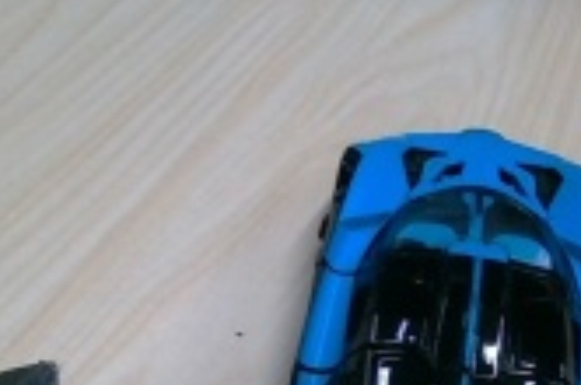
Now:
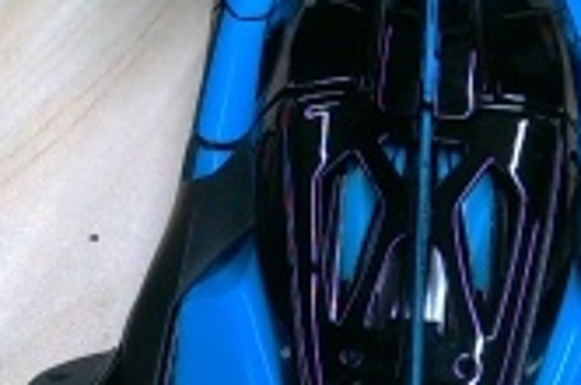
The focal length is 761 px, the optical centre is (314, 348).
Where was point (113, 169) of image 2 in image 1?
[252, 287]
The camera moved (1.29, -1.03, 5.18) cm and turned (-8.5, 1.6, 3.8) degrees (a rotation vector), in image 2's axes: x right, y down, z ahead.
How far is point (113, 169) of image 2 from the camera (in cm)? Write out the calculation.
In image 1: (252, 287)
Lens distortion: small
Corrected for the turn = (252, 287) rotated by (8.5, -1.6, -3.8) degrees = (221, 176)
Parallax in x = 221 - 113 = 108 px
Pixels from centre = 221 - 314 = -93 px
Depth = (focal length * move right - pixels from centre * move ahead) / parallax = (761 * 1.29 - (-93) * 5.18) / 108 = (981.69 - (-481.74)) / 108 = 1463.43 / 108 = 13.6 cm
